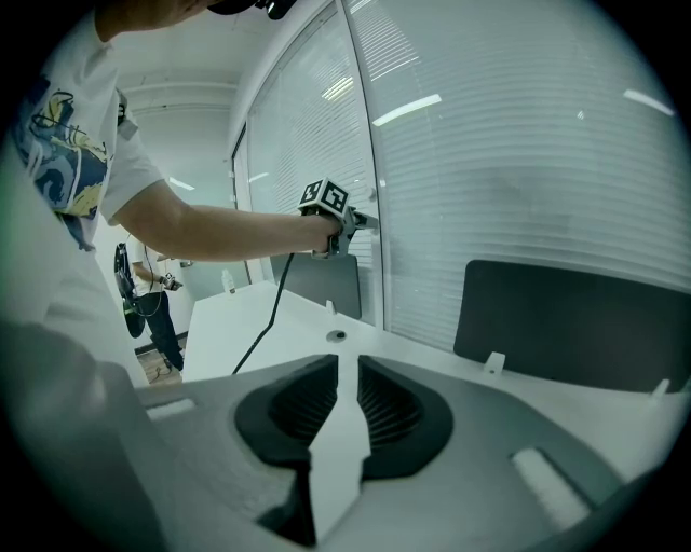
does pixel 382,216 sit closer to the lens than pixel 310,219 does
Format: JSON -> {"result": false}
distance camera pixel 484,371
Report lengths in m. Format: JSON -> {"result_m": 0.275}
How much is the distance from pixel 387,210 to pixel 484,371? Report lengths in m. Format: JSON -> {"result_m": 0.471}
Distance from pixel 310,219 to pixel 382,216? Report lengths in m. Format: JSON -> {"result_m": 0.228}
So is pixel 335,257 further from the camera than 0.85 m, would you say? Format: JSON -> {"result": false}
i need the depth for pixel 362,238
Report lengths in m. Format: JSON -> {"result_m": 0.501}
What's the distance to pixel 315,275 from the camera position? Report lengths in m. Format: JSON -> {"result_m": 0.689}
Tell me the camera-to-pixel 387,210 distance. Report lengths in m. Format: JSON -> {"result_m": 0.423}
